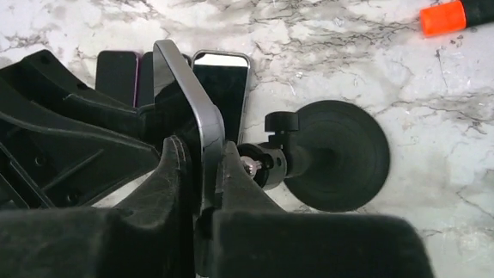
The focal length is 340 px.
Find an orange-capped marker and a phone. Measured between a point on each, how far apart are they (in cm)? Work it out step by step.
Orange-capped marker: at (454, 16), depth ≈ 30.2 cm
Phone: at (118, 68), depth ≈ 45.0 cm
Difference across the image ≈ 35.1 cm
Depth difference = 45.0 − 30.2 = 14.8 cm
Straight-line distance = √(difference across the image² + depth difference²) = √(35.1² + 14.8²) = 38.1 cm
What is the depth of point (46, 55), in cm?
23.5
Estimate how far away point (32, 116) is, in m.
0.195
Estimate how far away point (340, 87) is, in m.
0.353
